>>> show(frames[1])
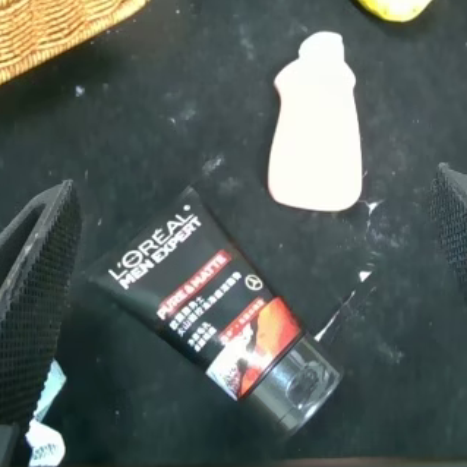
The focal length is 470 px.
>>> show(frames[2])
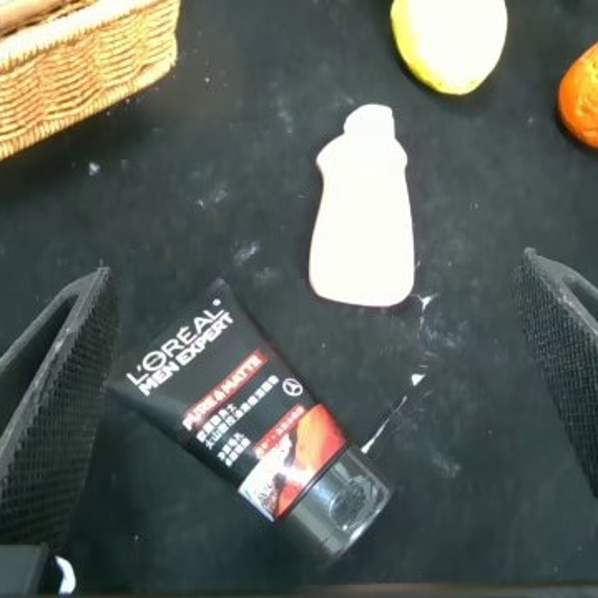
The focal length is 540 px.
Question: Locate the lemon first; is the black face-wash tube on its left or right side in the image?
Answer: left

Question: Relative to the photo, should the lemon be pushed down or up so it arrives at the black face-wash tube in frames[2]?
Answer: down

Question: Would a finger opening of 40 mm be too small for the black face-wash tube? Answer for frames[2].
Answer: yes

